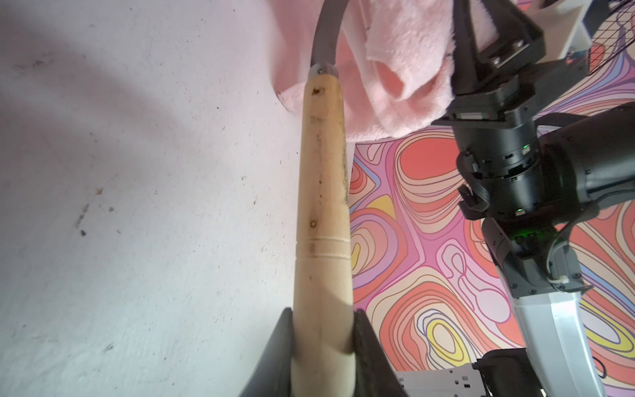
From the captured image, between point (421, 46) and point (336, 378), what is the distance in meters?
0.173

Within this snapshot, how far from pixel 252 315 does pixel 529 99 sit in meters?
0.291

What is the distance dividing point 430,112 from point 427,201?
0.690m

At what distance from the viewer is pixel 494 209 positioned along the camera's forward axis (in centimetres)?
22.5

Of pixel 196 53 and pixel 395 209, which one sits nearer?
pixel 196 53

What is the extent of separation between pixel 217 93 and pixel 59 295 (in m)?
0.131

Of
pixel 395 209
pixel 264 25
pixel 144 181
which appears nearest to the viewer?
pixel 144 181

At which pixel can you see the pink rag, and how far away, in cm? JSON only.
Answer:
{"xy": [405, 69], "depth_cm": 14.6}

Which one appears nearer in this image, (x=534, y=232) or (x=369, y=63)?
(x=369, y=63)

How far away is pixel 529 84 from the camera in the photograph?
143 mm

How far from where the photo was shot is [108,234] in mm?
105

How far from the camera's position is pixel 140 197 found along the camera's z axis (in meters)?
0.116

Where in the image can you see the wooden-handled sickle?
(323, 193)

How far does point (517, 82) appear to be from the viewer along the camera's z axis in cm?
14.6

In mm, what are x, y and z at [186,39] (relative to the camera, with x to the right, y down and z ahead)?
(-78, -86, 131)

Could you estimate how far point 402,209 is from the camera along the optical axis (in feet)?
2.641

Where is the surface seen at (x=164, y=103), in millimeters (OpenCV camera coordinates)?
(-85, -47, 122)

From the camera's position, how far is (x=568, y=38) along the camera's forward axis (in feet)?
0.561

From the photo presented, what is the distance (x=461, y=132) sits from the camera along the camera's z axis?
201 mm
